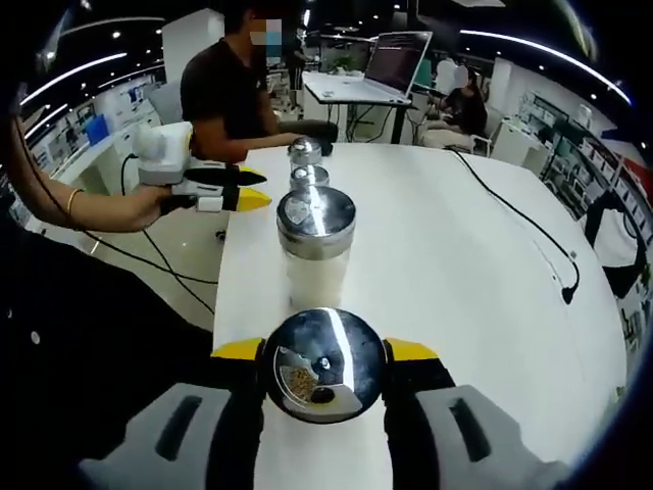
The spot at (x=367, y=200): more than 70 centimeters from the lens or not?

no

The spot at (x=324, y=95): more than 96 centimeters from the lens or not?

no

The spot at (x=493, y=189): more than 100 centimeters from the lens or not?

no

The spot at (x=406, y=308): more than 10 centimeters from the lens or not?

yes

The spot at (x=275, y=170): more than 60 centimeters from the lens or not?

no

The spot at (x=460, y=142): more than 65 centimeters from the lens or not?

yes

